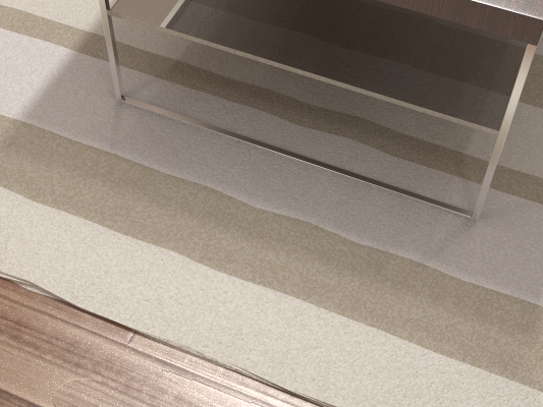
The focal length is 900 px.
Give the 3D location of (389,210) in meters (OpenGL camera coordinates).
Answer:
(0.25, -0.01, -1.90)

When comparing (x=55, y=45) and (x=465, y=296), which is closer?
(x=465, y=296)

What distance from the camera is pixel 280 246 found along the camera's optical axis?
1841mm

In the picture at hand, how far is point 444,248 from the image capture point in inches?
72.7

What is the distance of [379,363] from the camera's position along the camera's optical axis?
1.69 meters

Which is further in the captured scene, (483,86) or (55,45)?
(55,45)

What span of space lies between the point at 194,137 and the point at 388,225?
1.57 ft

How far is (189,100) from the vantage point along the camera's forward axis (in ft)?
6.84

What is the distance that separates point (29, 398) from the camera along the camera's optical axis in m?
1.64

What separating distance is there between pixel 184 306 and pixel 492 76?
751mm

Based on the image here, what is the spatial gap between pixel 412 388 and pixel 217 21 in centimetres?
83

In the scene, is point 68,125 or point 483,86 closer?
point 483,86

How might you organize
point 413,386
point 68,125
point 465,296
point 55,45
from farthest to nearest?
point 55,45 > point 68,125 > point 465,296 > point 413,386

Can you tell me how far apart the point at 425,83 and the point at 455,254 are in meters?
0.35

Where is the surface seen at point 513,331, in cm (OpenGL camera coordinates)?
(46, -24, -173)

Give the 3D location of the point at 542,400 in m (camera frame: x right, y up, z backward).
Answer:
(0.49, -0.36, -1.65)

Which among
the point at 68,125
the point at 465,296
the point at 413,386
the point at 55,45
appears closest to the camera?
the point at 413,386

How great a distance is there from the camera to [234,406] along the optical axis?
164 centimetres

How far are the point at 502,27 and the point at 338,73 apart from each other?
14.9 inches

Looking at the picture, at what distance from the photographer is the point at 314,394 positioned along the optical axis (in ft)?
5.41

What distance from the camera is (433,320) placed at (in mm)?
1742

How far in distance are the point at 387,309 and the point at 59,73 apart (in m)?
0.97

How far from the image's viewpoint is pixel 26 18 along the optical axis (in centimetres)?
224
